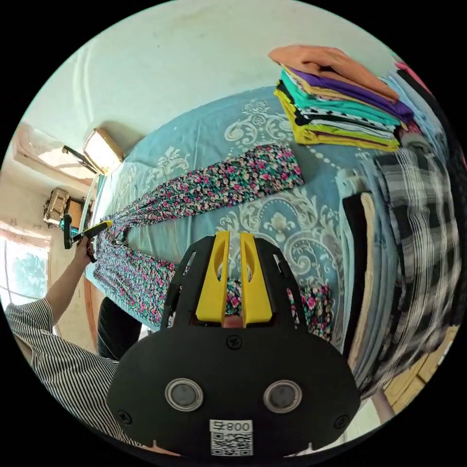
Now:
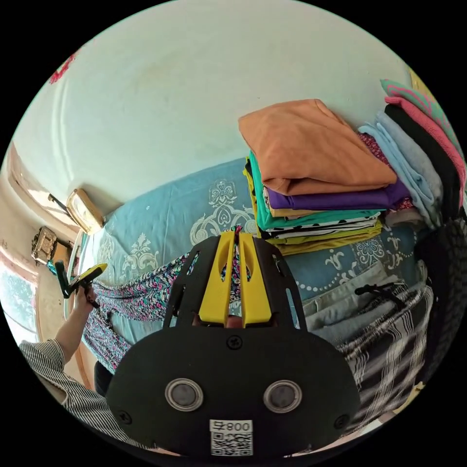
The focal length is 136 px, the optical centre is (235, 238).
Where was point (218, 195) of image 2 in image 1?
[251, 107]
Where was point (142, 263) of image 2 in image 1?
[170, 169]
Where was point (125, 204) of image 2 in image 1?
[148, 134]
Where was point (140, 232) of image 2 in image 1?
[168, 147]
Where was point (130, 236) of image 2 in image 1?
[156, 154]
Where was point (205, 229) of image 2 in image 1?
[240, 128]
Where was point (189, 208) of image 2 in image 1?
[222, 118]
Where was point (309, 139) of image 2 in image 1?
out of view
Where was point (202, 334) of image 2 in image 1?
on the gripper
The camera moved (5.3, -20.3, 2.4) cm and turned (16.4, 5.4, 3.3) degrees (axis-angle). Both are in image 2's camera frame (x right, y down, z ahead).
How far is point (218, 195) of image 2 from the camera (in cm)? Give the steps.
In image 1: (251, 107)
Lens distortion: too large to triangulate
Estimated depth: about 45.0 cm
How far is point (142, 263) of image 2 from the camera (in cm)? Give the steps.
In image 1: (170, 169)
Lens distortion: too large to triangulate
Estimated depth: about 43.3 cm
